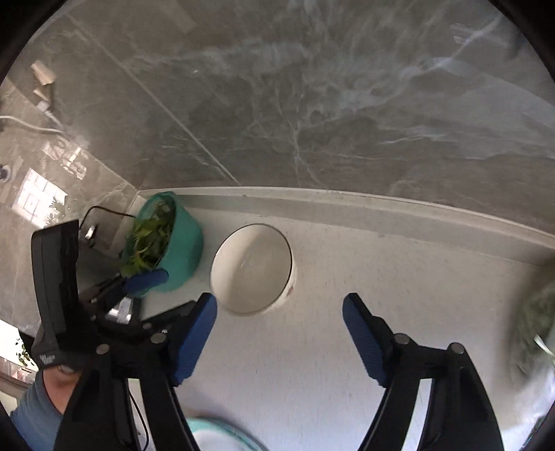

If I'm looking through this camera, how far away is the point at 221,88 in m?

~0.145 metres.

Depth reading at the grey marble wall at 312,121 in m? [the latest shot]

~0.155 metres.

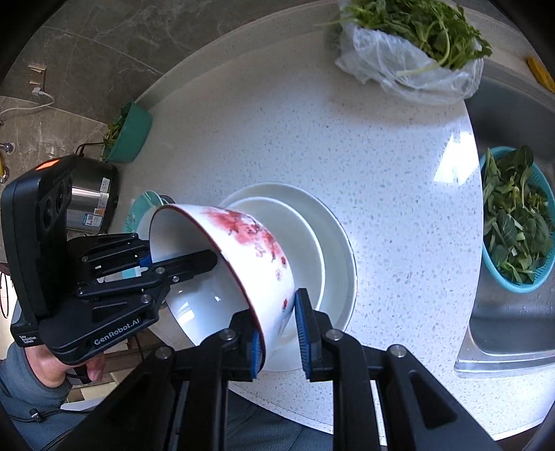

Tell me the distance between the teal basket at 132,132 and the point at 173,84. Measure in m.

~0.160 metres.

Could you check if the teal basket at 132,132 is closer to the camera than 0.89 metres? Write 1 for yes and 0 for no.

1

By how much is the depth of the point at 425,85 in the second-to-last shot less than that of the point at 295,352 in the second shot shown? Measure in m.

0.094 metres.

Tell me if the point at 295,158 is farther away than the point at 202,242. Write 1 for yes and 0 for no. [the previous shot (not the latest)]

0

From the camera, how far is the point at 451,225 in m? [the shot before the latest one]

~0.174 metres.

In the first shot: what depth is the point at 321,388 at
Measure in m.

~0.189 metres.

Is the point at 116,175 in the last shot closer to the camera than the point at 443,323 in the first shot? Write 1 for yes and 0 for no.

0

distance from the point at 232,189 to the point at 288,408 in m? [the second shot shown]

~0.283 metres.

